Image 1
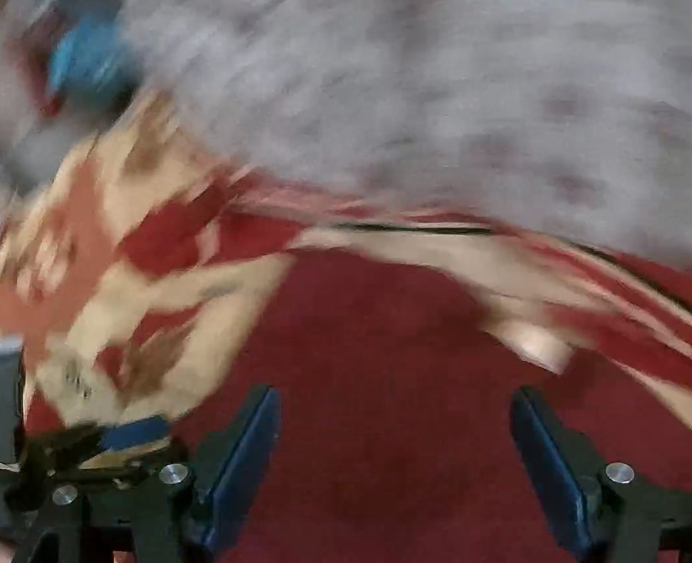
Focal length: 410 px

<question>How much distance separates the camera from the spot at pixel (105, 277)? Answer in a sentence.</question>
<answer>The estimated depth of the spot at pixel (105, 277) from the camera is 0.424 meters.</answer>
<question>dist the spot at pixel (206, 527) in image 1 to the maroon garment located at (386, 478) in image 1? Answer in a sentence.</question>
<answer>The distance separating the spot at pixel (206, 527) in image 1 and the maroon garment located at (386, 478) in image 1 is roughly 0.156 meters.</answer>
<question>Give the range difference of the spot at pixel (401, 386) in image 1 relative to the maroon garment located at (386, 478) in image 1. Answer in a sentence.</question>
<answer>The distance from the camera to the spot at pixel (401, 386) in image 1 exceeds that to the maroon garment located at (386, 478) in image 1 by 0.037 meters.</answer>
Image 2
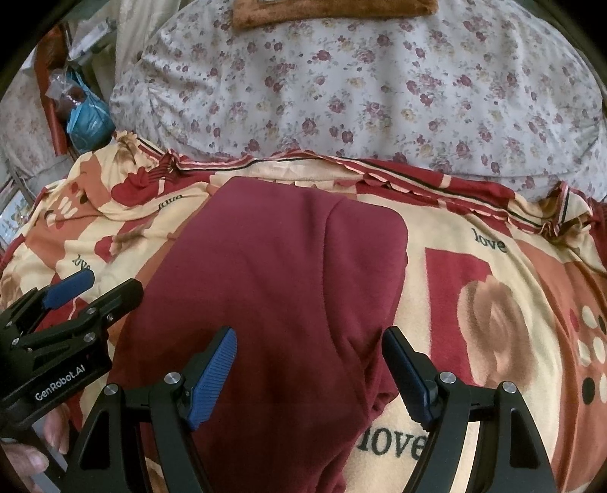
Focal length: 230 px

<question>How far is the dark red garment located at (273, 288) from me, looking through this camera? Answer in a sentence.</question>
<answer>In camera coordinates, the dark red garment located at (273, 288) has a depth of 0.135 meters.</answer>
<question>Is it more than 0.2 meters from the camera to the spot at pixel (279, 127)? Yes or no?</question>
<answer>yes</answer>
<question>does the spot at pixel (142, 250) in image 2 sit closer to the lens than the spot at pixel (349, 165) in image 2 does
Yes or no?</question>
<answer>yes</answer>
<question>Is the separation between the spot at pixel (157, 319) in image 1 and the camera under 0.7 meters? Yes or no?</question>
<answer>yes</answer>
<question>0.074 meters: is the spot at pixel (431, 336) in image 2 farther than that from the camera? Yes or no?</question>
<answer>yes</answer>
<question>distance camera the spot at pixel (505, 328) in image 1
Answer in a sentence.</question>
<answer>The range from the camera to the spot at pixel (505, 328) in image 1 is 0.239 meters.</answer>
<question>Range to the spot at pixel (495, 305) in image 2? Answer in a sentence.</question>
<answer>Relative to the camera, the spot at pixel (495, 305) in image 2 sits at a depth of 0.171 meters.</answer>
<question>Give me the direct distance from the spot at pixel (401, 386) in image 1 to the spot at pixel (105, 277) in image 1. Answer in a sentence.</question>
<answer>The real-world distance between the spot at pixel (401, 386) in image 1 and the spot at pixel (105, 277) in image 1 is approximately 0.376 meters.</answer>
